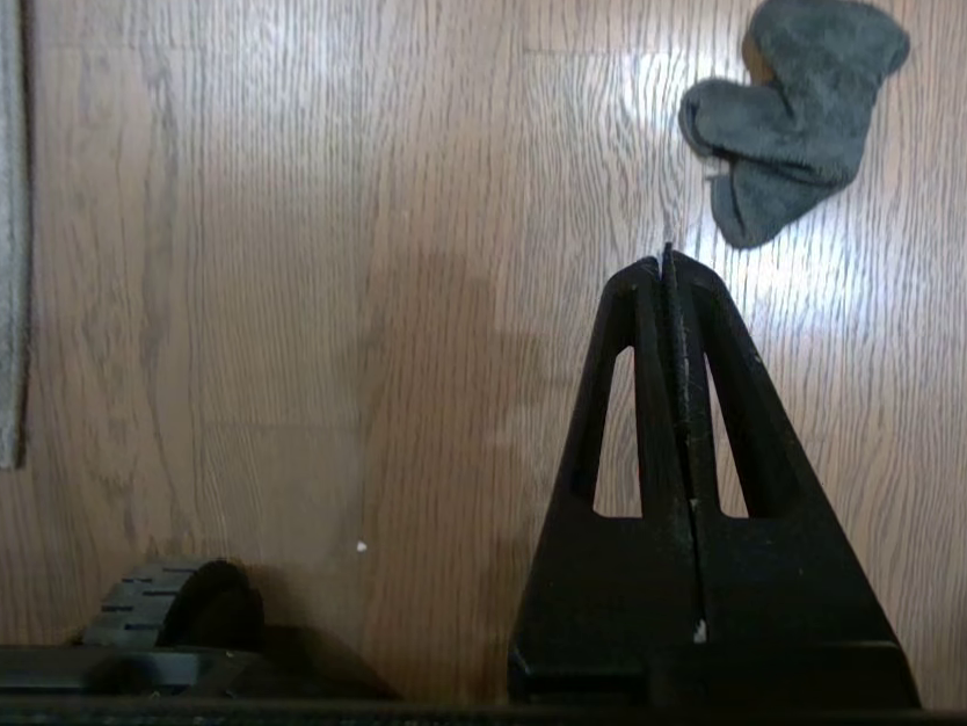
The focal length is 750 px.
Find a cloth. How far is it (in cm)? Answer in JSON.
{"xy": [791, 111], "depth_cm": 53.1}
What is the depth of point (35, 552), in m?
0.602
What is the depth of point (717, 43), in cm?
57.7
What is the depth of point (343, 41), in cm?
58.5
